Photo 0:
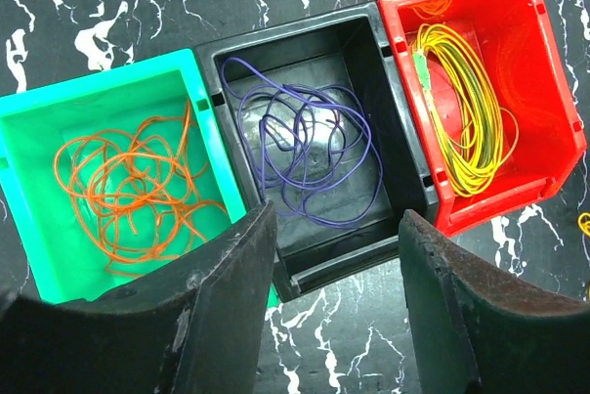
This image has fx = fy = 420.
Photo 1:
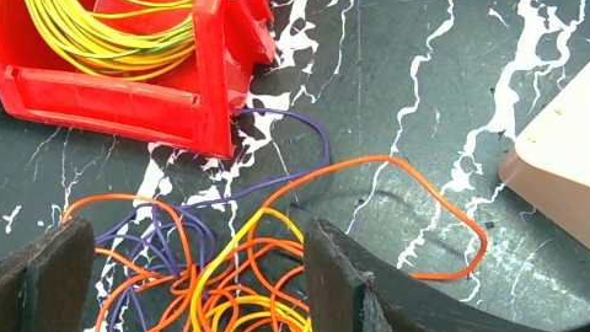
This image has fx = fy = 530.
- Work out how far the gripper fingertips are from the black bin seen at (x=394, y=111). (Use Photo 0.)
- 5.8 inches
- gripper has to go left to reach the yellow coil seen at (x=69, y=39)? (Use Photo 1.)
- yes
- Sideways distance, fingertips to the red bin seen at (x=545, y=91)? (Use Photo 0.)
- right by 6.1 inches
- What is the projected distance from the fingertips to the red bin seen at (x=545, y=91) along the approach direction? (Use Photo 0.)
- 6.3 inches
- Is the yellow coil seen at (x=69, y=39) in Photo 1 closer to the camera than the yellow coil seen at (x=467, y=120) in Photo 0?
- yes
